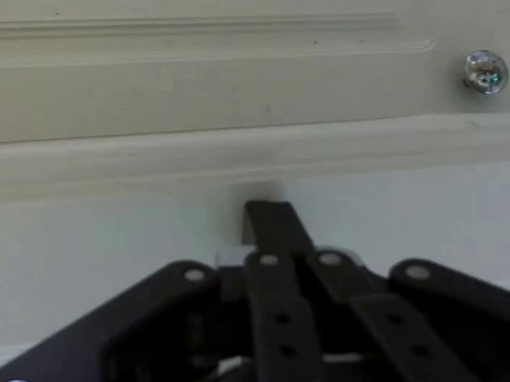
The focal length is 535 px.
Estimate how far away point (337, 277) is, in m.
0.120
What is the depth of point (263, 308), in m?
0.101
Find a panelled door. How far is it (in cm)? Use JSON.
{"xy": [70, 98], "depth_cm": 31.3}
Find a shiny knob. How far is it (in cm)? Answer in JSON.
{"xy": [485, 71], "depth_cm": 35.6}
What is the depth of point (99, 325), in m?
0.102
